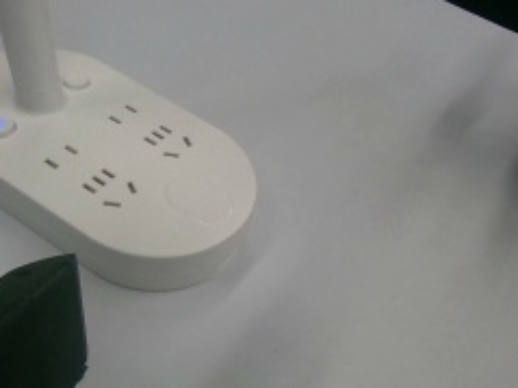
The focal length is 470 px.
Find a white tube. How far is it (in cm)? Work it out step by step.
Location: (18, 7)
Opposite edges: (6, 49), (52, 40)
Span in pixels = sqrt((52 - 6)^2 + (49 - 40)^2) = 47 px
Physical span: about 2.1 cm
Depth = focal length * physical span / span in pixels = 470 * 2.1 / 47 = 21.0 cm
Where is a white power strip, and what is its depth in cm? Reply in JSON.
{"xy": [120, 176], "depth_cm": 22.9}
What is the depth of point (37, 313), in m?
0.076
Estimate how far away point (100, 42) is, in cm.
33.8
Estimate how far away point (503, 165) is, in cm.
34.5
